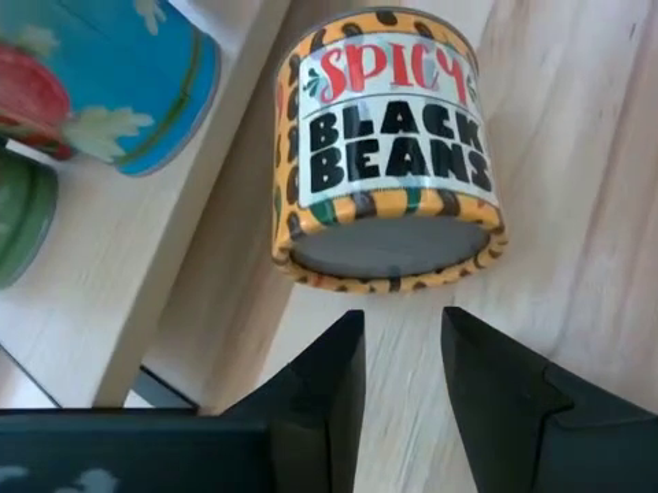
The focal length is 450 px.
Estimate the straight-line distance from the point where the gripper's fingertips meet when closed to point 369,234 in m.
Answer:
0.024

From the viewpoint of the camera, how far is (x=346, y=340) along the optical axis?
0.280 ft

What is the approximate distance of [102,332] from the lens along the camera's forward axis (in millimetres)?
163

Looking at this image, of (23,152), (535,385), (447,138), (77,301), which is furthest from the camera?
(23,152)

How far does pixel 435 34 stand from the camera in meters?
0.112

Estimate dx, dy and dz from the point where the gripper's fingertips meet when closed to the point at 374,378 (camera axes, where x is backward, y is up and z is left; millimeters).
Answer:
(-37, -23, 2)

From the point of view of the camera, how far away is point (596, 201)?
122mm

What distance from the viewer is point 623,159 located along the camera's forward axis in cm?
12.2

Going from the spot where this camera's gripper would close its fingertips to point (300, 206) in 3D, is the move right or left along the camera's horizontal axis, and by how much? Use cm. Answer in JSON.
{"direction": "left", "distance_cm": 2.4}

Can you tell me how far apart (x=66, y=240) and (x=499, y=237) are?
7.18 inches

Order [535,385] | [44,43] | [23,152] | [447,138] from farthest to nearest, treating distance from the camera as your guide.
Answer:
[23,152]
[44,43]
[447,138]
[535,385]

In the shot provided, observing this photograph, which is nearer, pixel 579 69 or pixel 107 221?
pixel 579 69

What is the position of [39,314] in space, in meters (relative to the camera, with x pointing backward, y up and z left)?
(-0.193, -0.029, 0.121)

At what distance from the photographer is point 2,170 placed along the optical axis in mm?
205

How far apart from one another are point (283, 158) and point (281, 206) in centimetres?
1.4

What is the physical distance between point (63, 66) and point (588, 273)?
0.164 metres

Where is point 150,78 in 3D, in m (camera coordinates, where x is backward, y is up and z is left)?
(-0.152, 0.056, 0.059)

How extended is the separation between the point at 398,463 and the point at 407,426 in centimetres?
1.1

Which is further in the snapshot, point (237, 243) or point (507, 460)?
point (237, 243)

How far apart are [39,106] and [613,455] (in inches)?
6.62

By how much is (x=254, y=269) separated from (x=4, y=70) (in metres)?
0.105

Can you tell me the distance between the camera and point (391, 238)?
11.2cm

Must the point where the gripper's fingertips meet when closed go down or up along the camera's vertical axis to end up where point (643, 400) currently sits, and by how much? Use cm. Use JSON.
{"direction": "down", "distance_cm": 1.7}

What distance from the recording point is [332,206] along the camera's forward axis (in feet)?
0.319

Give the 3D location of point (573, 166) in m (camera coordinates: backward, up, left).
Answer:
(-0.129, 0.024, -0.074)

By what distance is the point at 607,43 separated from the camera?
0.135m
